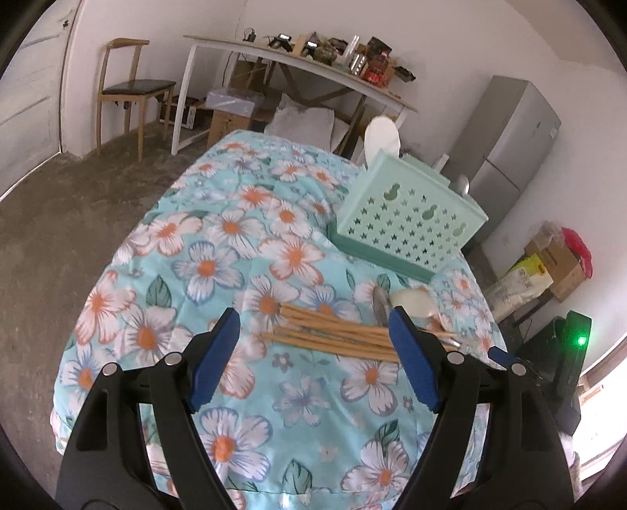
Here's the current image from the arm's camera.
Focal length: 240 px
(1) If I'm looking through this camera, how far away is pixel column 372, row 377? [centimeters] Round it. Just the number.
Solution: 20
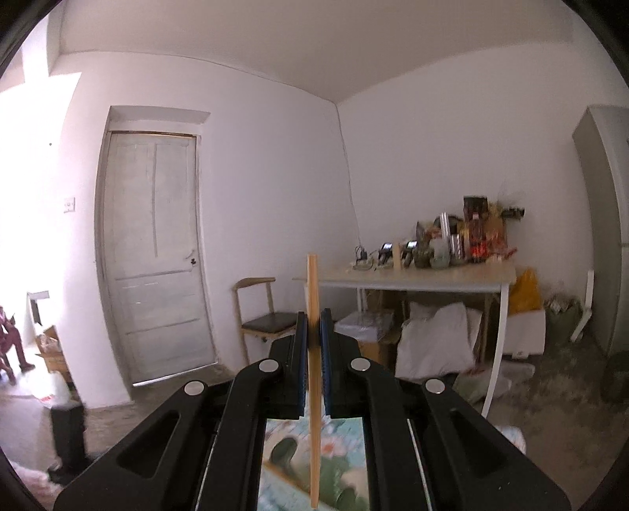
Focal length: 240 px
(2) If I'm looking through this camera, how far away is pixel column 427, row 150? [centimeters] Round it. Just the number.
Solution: 197
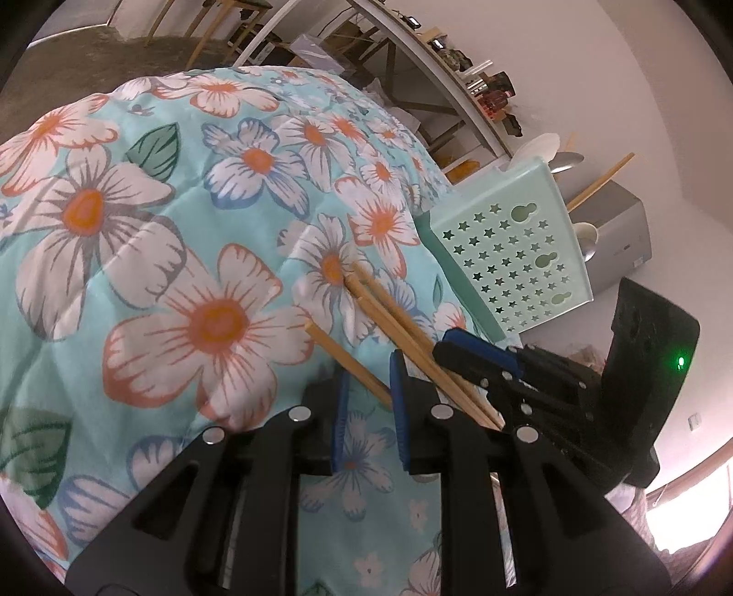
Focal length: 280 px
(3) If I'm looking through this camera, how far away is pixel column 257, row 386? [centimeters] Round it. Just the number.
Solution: 8
